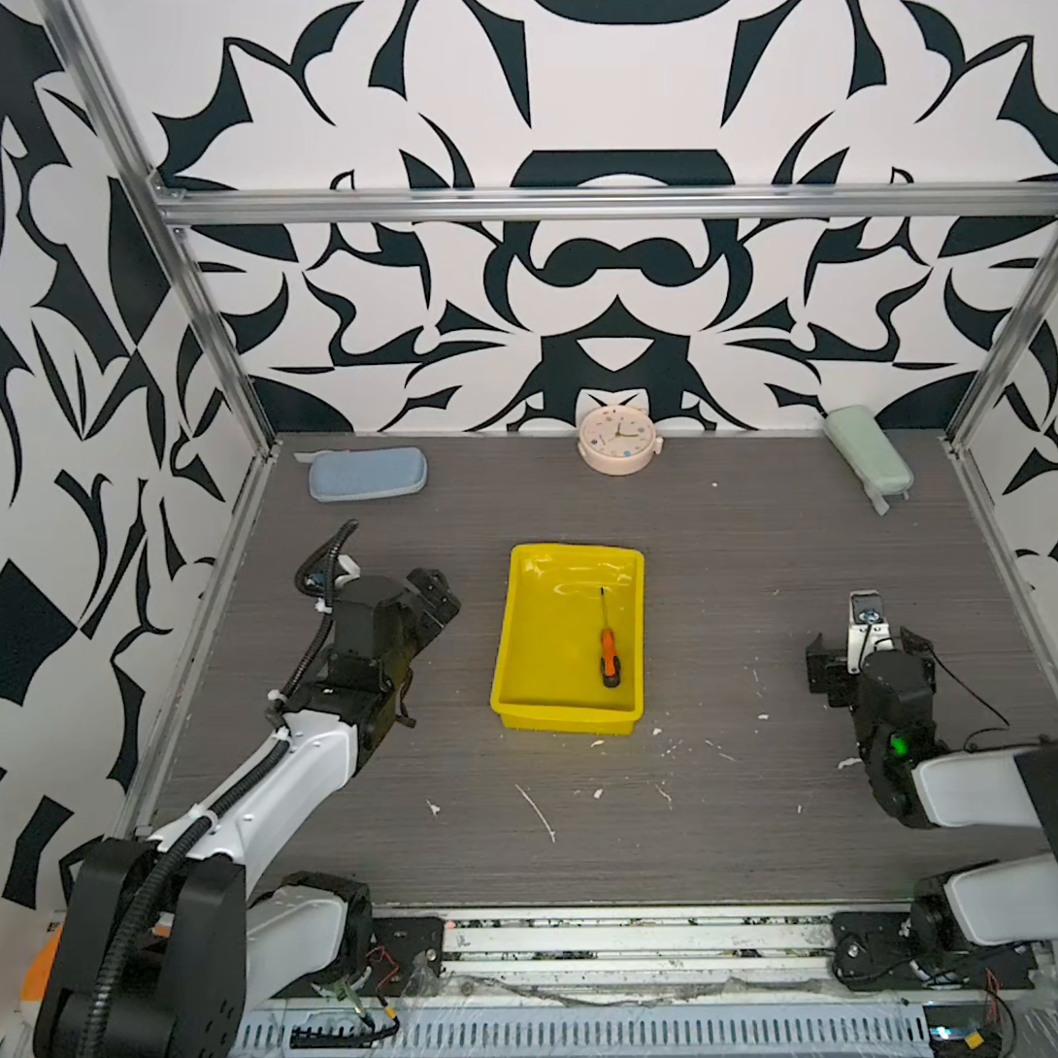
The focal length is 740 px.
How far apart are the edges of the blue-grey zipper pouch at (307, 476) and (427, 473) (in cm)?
19.0
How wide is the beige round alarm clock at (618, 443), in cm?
13.2
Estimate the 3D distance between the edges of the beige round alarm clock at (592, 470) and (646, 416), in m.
0.135
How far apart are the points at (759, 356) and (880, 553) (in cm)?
35.8
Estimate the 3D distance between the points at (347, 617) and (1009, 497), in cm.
102.1
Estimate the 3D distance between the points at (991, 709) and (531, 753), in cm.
51.6
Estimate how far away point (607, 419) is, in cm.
122.8
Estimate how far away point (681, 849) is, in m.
0.826
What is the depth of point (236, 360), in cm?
114.8
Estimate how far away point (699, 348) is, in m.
1.158
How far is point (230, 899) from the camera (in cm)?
43.3
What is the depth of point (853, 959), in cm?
74.4
